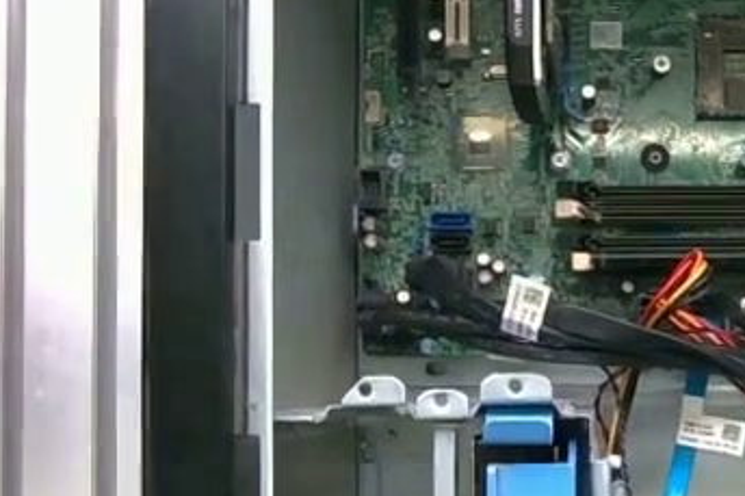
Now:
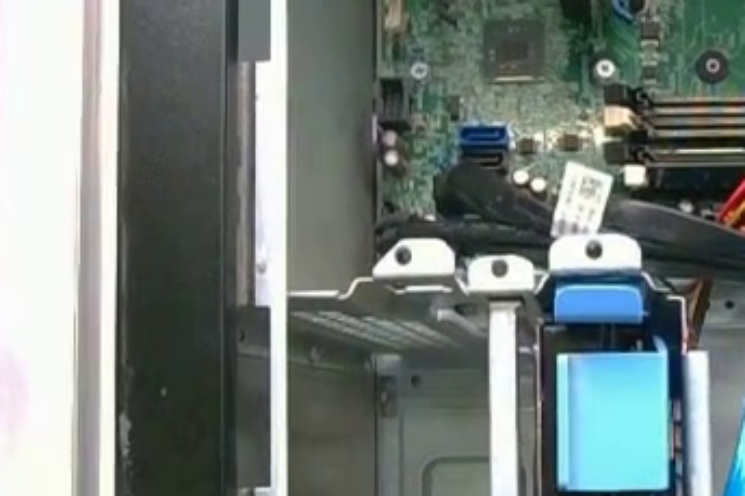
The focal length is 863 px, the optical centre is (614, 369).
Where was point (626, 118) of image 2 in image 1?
[576, 210]
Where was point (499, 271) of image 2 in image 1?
[440, 402]
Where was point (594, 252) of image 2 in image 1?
[516, 387]
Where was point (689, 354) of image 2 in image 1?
[595, 460]
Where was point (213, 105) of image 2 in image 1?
[215, 281]
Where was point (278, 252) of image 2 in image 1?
[265, 388]
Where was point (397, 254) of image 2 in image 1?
[360, 387]
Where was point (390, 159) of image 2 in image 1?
[370, 242]
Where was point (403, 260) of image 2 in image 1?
[365, 393]
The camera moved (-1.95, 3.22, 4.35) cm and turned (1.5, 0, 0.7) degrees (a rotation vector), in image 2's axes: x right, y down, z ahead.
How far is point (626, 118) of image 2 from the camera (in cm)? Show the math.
In image 1: (576, 210)
Lens distortion: small
Corrected for the turn = (576, 210) rotated by (-1.5, 0, -0.7) degrees = (574, 234)
Disparity in y = 234 − 118 = 116 px
Pixels from centre = 234 − 369 = -135 px
Depth = (focal length × move down − pixels from centre × move ahead) / disparity = (863 × 3.22 − (-135) × 4.35) / 116 = (2778.86 − (-587.25)) / 116 = 3366.11 / 116 = 29.0 cm
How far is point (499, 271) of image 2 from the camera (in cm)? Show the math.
In image 1: (440, 402)
Lens distortion: small
Corrected for the turn = (440, 402) rotated by (-1.5, 0, -0.7) degrees = (440, 427)
Disparity in y = 427 − 271 = 156 px
Pixels from centre = 427 − 369 = 58 px
Depth = (focal length × move down − pixels from centre × move ahead) / disparity = (863 × 3.22 − 58 × 4.35) / 156 = (2778.86 − 252.3) / 156 = 2526.56 / 156 = 16.2 cm
